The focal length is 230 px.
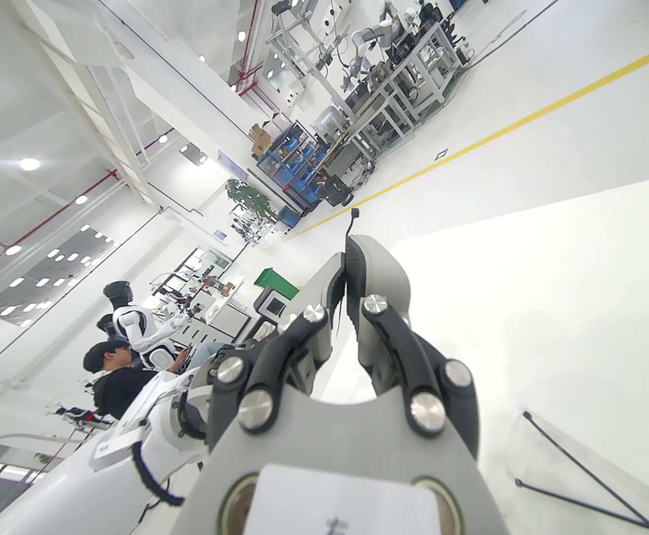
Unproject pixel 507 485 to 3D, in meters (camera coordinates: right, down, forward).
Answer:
(0.140, 0.201, 0.192)

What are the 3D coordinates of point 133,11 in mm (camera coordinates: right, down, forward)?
(-3217, -3639, 3408)

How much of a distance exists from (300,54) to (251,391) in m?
4.561

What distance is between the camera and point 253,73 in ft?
19.151

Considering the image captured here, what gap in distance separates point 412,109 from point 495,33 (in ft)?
5.290

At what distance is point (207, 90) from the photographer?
3.901 metres

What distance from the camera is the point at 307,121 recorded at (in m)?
5.321

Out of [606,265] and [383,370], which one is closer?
[383,370]

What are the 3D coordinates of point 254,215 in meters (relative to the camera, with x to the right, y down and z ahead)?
(-2.156, -0.838, 5.457)

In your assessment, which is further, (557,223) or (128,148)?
(128,148)

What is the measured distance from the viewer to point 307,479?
47mm

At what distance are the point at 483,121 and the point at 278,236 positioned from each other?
173.87 inches

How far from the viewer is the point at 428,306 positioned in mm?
379

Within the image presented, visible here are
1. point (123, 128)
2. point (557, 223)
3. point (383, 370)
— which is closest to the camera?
point (383, 370)

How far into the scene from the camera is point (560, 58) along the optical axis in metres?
1.802

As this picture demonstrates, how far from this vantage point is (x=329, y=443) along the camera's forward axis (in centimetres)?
5.4

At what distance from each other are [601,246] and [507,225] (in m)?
0.124

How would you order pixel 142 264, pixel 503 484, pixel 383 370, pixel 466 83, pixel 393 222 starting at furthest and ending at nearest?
pixel 142 264, pixel 466 83, pixel 393 222, pixel 503 484, pixel 383 370

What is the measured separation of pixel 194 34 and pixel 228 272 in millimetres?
4906

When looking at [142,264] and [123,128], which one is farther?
[142,264]

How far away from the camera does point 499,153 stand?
5.369 ft

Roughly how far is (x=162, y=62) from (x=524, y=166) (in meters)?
5.243

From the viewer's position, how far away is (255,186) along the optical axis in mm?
4588
